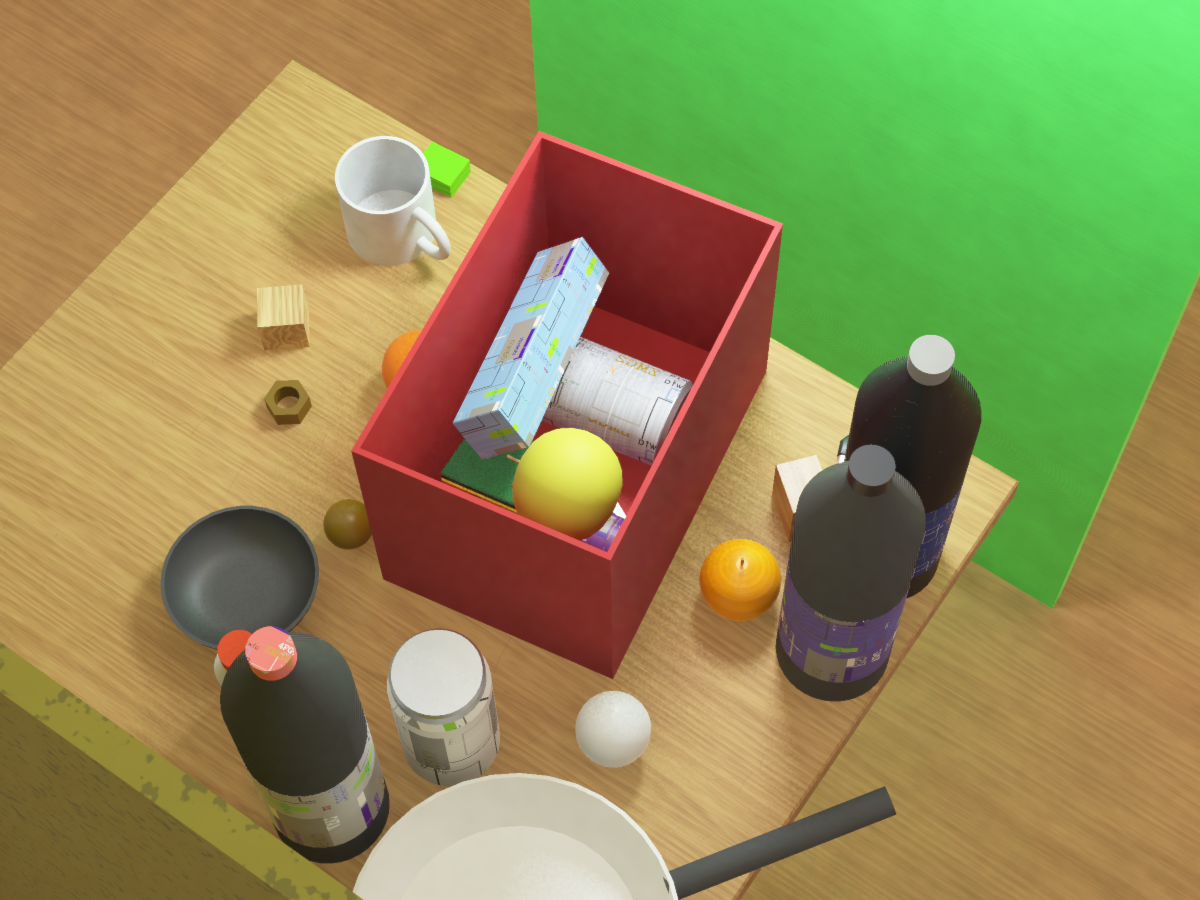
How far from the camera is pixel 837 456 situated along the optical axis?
174.9 centimetres

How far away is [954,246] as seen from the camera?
7.252 ft

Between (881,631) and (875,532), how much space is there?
144mm

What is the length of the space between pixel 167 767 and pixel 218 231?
0.883m

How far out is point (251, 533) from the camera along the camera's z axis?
1714mm

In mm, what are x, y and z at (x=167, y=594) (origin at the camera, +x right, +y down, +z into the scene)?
(-334, 112, 1674)

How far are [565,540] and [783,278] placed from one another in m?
1.050

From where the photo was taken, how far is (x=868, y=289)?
7.795ft

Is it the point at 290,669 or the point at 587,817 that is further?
the point at 587,817

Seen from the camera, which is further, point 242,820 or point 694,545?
point 694,545

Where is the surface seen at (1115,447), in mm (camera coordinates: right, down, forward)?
(553, -3, 2320)

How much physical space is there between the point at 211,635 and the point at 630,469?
357mm

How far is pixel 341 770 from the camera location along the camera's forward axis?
1453mm

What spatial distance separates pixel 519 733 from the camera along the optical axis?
64.82 inches

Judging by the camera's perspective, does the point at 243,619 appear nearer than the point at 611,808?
No

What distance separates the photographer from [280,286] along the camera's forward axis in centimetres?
178.9

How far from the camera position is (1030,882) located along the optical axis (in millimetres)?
2537
